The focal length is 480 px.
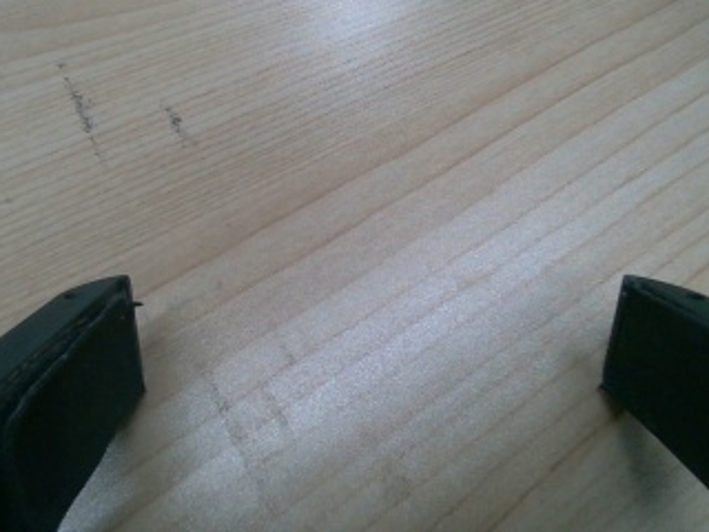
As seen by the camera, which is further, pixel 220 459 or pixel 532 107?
pixel 532 107

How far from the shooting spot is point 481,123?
127mm

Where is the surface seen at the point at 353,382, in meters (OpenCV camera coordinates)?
(0.000, 0.023, 0.094)

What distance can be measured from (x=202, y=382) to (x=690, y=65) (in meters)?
0.15

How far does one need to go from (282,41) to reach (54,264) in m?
0.09

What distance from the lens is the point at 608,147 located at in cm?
12.5

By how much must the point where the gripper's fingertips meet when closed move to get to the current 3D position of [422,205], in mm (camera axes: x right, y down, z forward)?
(14, -21, 1)

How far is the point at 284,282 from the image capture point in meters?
0.10

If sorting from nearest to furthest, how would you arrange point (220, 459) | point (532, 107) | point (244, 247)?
point (220, 459), point (244, 247), point (532, 107)

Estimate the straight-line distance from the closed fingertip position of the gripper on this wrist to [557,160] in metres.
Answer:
0.06

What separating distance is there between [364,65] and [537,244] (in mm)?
68

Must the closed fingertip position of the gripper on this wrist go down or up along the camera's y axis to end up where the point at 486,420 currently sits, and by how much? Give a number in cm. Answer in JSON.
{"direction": "down", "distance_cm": 2.3}

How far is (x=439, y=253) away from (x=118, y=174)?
7.9cm

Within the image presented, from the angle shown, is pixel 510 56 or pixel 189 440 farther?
pixel 510 56

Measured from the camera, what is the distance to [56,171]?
0.367ft

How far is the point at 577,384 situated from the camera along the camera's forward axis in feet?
0.32

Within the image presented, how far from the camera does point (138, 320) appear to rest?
0.314 feet

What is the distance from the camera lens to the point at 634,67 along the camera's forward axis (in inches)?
5.48

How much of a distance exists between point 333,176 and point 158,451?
0.07m

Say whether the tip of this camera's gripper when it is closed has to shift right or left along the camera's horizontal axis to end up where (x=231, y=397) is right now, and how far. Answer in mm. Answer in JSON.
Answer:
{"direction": "left", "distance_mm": 26}

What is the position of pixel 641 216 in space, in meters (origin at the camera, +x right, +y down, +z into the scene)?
(0.066, -0.012, 0.116)

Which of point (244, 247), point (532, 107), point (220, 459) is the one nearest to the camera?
point (220, 459)

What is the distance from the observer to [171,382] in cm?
9.1

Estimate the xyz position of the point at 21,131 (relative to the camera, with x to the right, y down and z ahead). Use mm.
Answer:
(-86, -35, 117)

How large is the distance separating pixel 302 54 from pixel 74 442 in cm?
11.4

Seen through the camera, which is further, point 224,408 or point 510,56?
point 510,56

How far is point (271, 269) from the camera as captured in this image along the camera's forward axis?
10.4 centimetres
